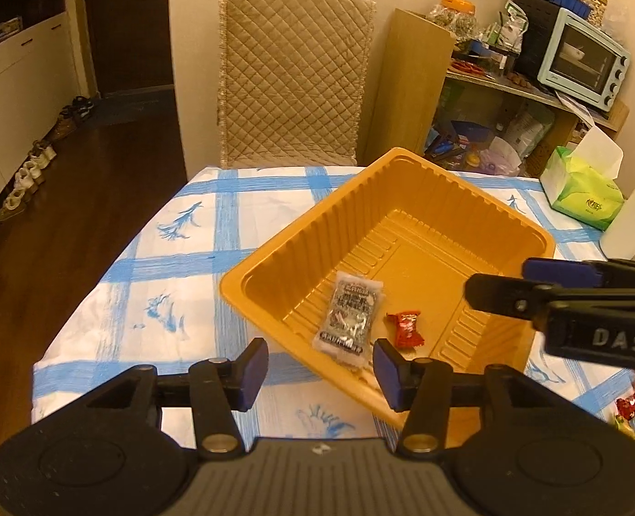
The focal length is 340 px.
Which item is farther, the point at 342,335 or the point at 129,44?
the point at 129,44

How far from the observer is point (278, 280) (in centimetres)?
27.0

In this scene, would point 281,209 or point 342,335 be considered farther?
point 281,209

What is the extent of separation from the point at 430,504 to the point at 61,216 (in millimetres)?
1868

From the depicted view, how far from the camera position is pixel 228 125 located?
928mm

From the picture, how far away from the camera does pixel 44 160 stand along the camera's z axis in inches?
61.39

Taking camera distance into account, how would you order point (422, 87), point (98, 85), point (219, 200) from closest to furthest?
point (219, 200), point (422, 87), point (98, 85)

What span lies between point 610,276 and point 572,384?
183 millimetres

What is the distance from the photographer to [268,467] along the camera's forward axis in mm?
53

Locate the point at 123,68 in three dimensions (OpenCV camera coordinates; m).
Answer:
(-1.576, -1.540, 2.140)

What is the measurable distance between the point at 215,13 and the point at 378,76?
61.5cm

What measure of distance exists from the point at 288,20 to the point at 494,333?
889 millimetres

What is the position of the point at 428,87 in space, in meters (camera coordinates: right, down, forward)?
(0.297, -0.461, 0.807)

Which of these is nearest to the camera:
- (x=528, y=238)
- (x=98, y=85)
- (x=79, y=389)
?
(x=79, y=389)

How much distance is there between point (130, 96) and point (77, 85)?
50.5 cm

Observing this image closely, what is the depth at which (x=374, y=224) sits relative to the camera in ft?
1.23

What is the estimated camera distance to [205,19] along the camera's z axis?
33.66 inches

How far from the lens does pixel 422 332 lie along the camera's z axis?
29.3 centimetres

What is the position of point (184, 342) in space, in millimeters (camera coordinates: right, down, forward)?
(-111, 70, 264)

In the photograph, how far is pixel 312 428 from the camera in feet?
0.76

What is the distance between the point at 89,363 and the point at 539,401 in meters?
0.31

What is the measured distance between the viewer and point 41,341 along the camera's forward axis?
3.078ft

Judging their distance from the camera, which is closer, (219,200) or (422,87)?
(219,200)
